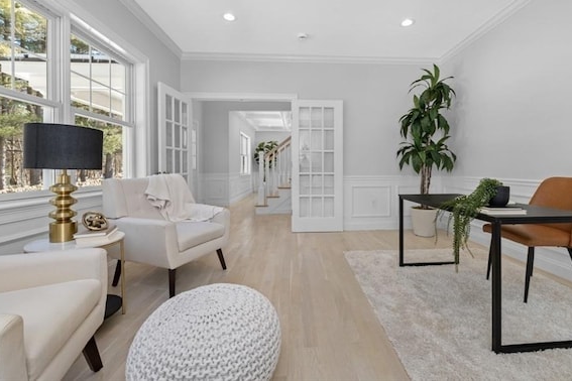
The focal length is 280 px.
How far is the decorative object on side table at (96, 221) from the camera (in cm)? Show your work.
Opposite edges: (81, 222), (108, 222)
Actual size ~ 16.9 cm
Apparent size = 108 - 81 = 27 px
Depth = focal length * actual size / apparent size = 280 * 16.9 / 27 = 175.3 cm
